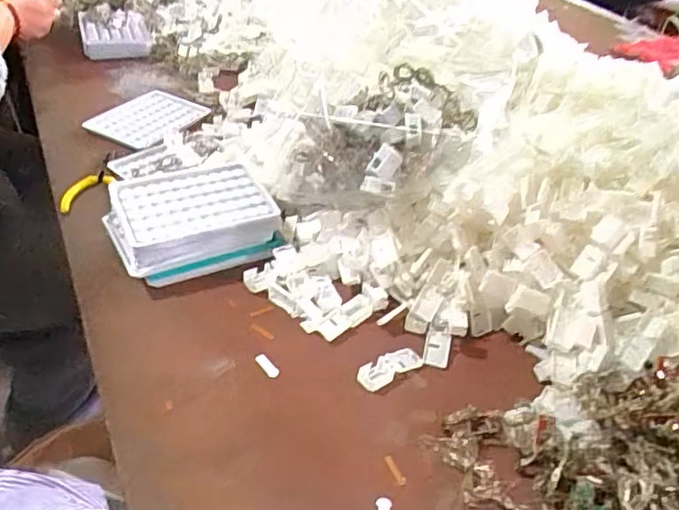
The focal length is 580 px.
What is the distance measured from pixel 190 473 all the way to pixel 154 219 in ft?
0.722

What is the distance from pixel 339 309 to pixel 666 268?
28.3 cm

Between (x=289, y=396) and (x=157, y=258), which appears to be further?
(x=157, y=258)

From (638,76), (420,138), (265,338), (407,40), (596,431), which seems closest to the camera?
(596,431)

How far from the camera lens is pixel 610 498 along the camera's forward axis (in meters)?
0.369

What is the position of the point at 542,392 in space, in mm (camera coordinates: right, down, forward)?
(155, 104, 443)

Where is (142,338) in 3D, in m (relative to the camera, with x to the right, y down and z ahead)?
(-0.157, 0.066, 0.463)

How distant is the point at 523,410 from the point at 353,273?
0.599 feet

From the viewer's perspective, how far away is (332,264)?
0.530 m

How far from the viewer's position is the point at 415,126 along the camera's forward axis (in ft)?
1.691

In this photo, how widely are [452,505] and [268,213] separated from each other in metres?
0.285

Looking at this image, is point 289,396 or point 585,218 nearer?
point 289,396

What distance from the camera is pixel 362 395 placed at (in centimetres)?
44.1

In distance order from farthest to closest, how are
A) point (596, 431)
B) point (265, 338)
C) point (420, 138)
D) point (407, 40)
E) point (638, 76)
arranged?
point (407, 40) > point (638, 76) > point (420, 138) > point (265, 338) > point (596, 431)

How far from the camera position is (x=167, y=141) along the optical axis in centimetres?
68.4

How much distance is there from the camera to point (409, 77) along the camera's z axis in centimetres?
60.6

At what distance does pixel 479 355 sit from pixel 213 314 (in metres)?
0.227

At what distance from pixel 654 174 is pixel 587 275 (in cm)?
12.8

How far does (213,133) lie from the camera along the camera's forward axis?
0.710 metres

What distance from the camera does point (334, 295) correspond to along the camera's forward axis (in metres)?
0.513

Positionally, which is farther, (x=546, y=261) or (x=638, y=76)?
(x=638, y=76)

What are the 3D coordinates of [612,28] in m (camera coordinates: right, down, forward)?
(0.669, -0.555, 1.424)

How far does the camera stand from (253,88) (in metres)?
0.812
